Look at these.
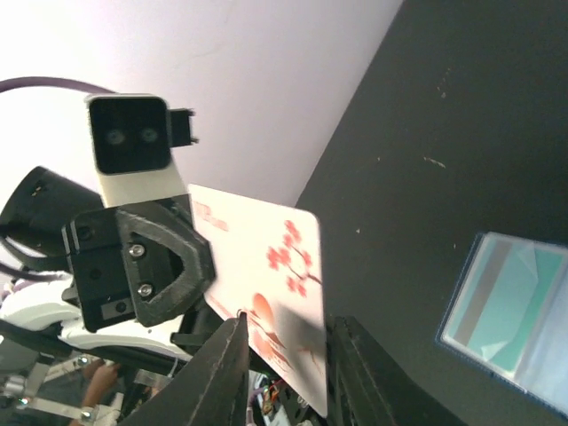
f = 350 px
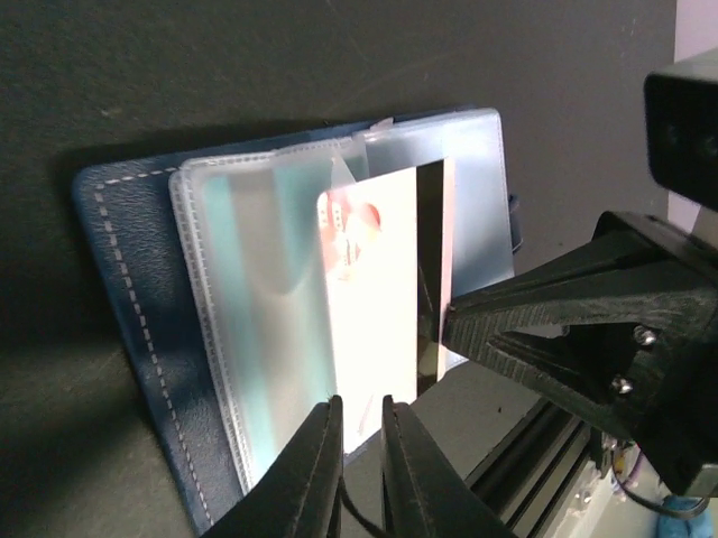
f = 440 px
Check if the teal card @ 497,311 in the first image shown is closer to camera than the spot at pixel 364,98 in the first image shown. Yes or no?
Yes
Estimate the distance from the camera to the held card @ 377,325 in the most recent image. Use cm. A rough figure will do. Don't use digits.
Thirteen centimetres
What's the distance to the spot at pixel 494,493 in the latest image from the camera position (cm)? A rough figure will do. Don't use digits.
Twenty-five centimetres
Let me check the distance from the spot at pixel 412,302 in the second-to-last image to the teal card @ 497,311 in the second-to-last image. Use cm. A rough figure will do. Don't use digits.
Nine centimetres
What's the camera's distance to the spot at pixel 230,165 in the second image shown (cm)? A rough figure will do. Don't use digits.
Ten centimetres
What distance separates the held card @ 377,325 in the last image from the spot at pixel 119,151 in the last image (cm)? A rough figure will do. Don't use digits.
Eight centimetres
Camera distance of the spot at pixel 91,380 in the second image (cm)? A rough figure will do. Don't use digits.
Nine centimetres
